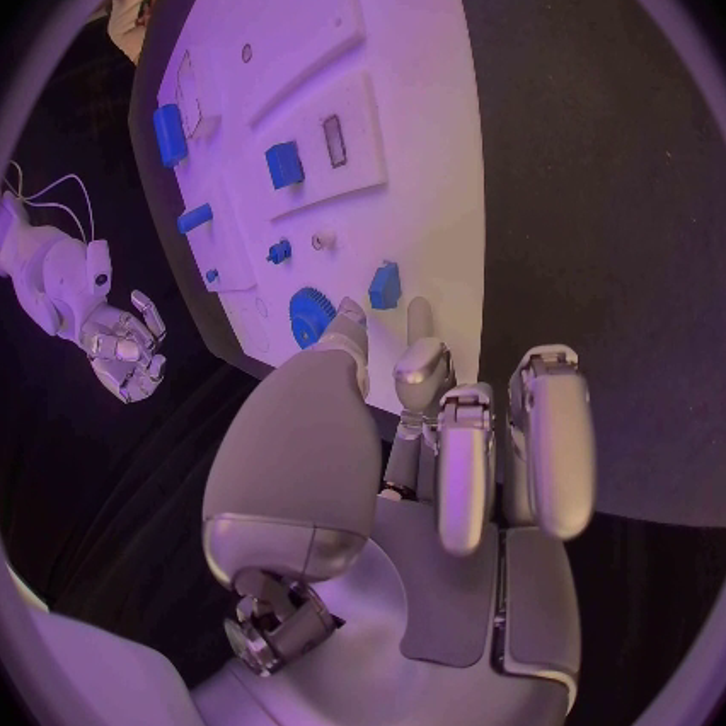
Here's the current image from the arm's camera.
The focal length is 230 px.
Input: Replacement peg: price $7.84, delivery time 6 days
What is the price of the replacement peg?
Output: $7.84
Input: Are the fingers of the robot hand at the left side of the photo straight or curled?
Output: The fingers of that hand are curled.
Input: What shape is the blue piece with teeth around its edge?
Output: It is round, like a gear wheel.
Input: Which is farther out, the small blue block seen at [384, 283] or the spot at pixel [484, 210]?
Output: small blue block seen at [384, 283]
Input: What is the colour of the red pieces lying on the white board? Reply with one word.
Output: Blue
